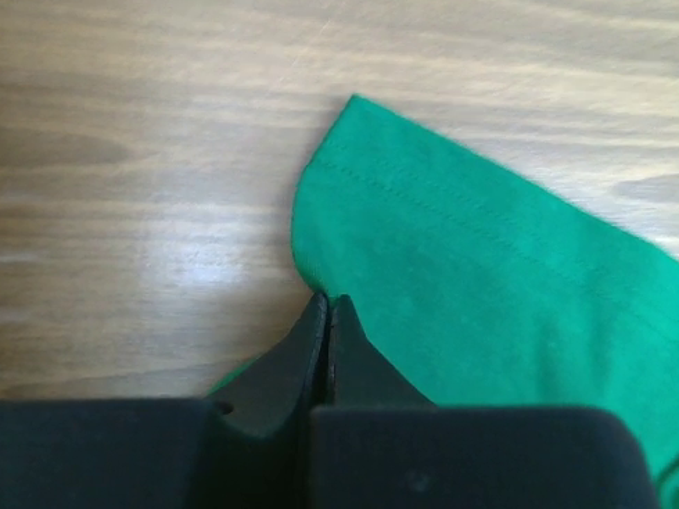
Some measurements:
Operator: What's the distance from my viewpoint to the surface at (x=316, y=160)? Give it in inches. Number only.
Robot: 6.2
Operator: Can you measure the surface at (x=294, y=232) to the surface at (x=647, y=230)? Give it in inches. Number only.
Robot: 4.4
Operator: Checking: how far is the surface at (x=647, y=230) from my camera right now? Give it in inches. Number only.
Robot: 6.7
